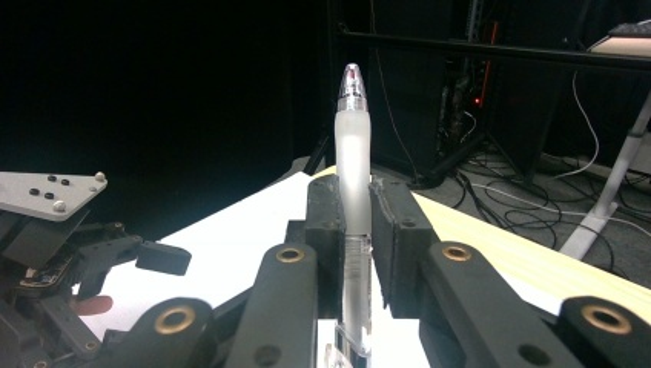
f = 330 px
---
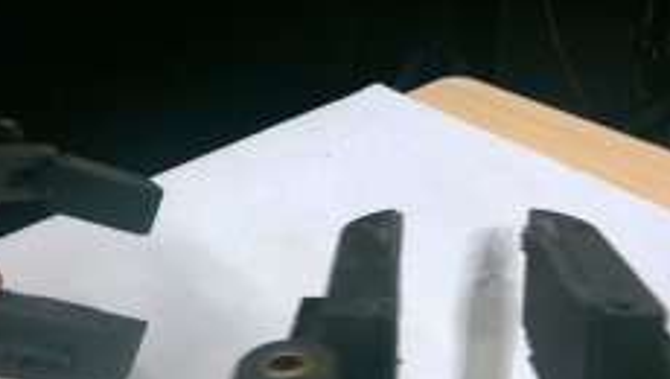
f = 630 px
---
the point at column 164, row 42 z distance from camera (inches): 43.6
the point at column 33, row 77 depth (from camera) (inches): 39.1
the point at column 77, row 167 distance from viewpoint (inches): 10.1
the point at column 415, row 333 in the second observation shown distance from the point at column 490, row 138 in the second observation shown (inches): 7.8
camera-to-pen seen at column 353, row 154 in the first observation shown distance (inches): 4.3
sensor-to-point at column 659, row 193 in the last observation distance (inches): 15.6
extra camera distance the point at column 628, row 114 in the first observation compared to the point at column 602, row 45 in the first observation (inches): 20.7
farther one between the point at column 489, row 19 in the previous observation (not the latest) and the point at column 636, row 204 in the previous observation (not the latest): point at column 489, row 19 in the previous observation (not the latest)
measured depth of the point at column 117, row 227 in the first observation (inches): 10.4
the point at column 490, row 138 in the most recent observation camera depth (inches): 17.6
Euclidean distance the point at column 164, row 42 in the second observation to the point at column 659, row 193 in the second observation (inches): 35.4
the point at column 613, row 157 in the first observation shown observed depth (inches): 63.6
